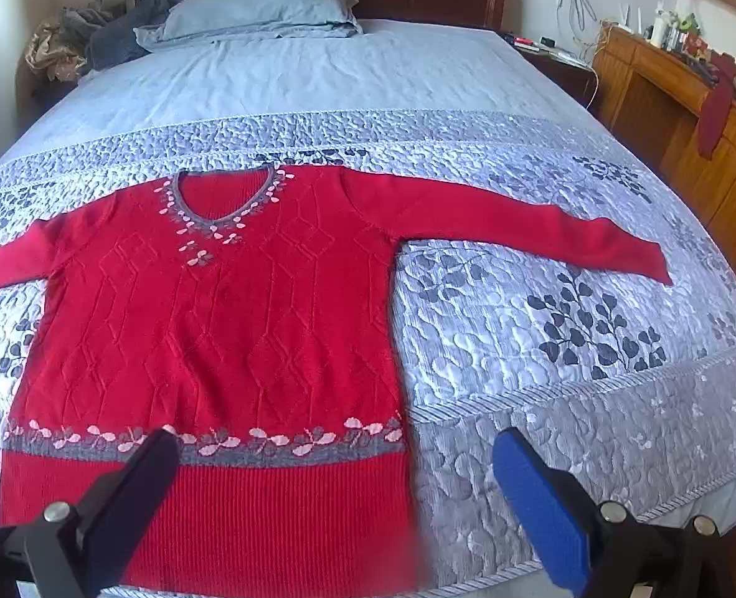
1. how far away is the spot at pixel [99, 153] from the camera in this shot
24.5in
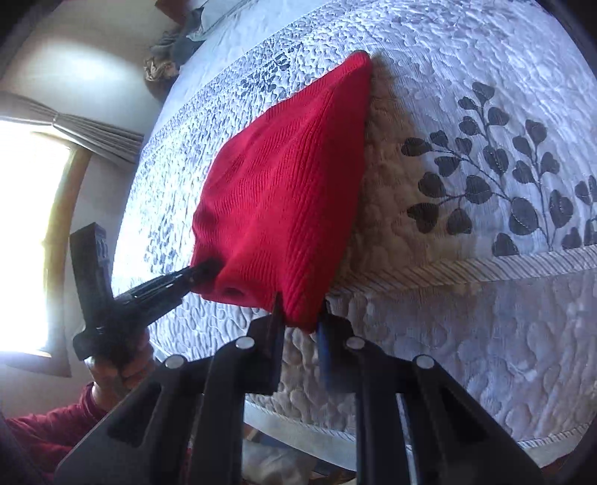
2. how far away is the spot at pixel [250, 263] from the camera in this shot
7.0in
